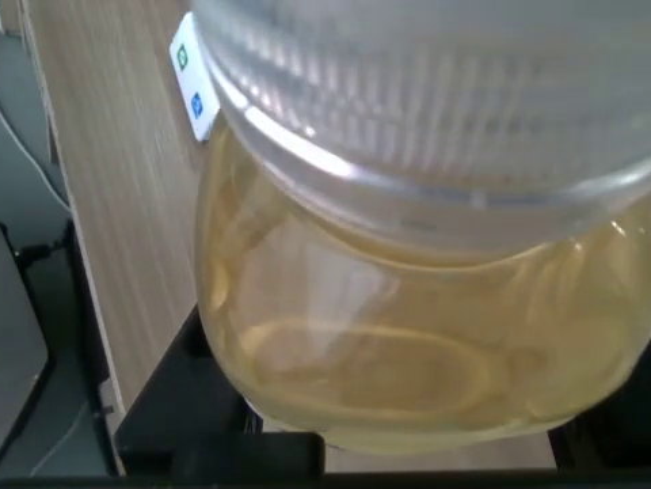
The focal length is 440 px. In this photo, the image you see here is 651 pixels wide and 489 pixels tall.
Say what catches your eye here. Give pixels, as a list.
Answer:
- yellow bottle (431, 328)

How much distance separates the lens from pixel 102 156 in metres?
0.36

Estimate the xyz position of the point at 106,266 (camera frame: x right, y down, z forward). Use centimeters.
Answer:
(-16.2, 1.7, 33.6)

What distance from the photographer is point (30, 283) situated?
0.87 m

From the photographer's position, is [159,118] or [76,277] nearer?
[159,118]

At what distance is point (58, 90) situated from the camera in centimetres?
35.8

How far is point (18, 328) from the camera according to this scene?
2.605 ft

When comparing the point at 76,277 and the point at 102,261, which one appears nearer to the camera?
the point at 102,261

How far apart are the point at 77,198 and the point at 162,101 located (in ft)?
0.38

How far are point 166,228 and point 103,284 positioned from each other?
0.06m

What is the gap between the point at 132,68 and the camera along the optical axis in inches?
15.49

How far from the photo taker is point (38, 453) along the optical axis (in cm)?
86.6

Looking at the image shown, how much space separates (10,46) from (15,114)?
18.0cm

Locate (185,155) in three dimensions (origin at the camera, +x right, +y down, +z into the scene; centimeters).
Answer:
(-12.2, -7.8, 39.3)

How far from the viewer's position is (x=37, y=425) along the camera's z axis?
2.871ft

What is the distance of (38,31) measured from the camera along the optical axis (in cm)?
36.4

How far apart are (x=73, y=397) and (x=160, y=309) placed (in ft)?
2.40
